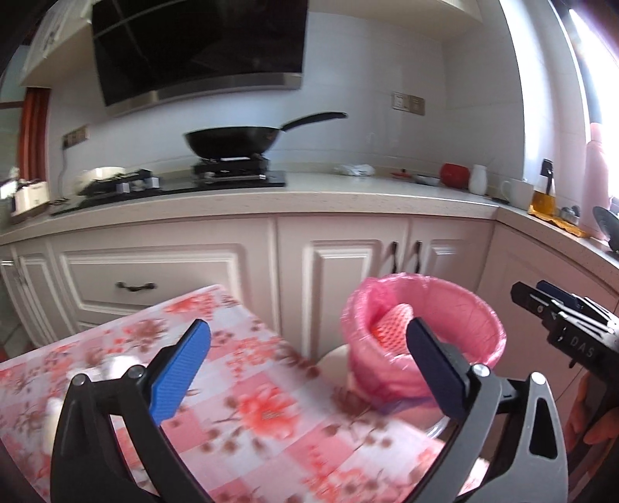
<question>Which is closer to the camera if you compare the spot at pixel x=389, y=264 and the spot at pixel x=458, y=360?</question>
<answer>the spot at pixel x=458, y=360</answer>
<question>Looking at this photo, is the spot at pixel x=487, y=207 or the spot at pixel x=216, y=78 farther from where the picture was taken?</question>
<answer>the spot at pixel x=216, y=78</answer>
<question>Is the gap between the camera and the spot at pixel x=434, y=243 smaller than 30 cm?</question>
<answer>no</answer>
